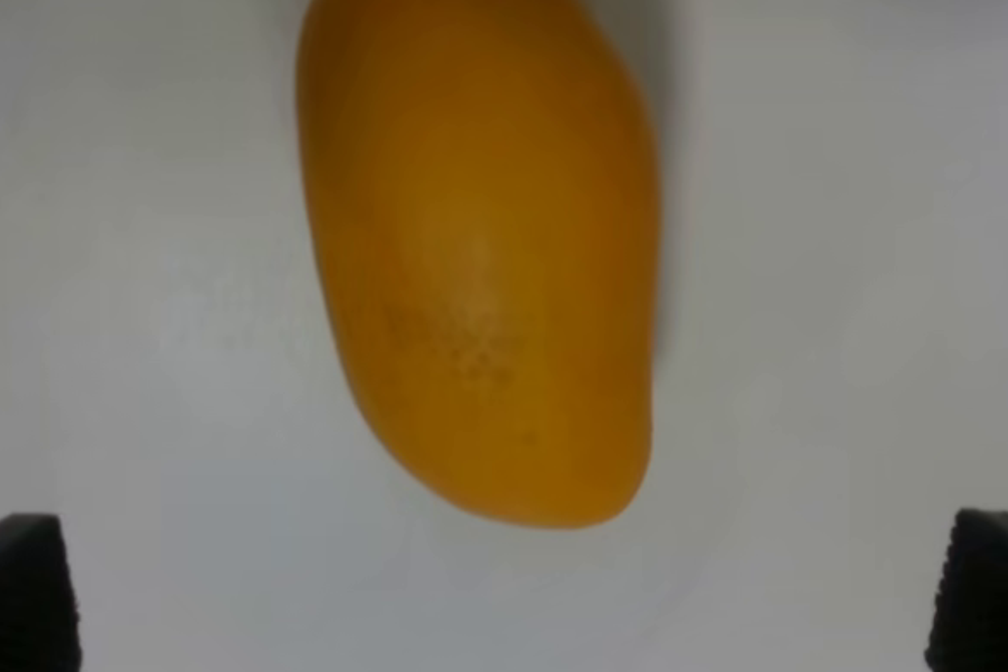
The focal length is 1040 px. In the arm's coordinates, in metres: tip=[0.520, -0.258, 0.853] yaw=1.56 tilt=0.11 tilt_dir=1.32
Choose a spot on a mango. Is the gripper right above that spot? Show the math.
Mango: at (478, 218)
Spot straight below the gripper: (476, 362)
Offset right in the picture: about 0.001 m
Offset up in the picture: about 0.025 m
Picture right, in the arm's axes = (cos(yaw), sin(yaw)) = (cos(1.56), sin(1.56)) = (0.011, 1.000)
Picture up, in the arm's axes = (-sin(yaw), cos(yaw)) = (-1.000, 0.011)
Move = offset right * picture right + offset up * picture up = 0.001 * (0.011, 1.000) + 0.025 * (-1.000, 0.011) = (-0.025, 0.001) m
Target = tip + move = (0.520, -0.258) + (-0.025, 0.001) = (0.495, -0.257) m
Distance to move = sqrt((-0.025)^2 + 0.001^2) = 0.025 m
Lined up (within 0.02 m)? 0.025 >= 0.02, so no
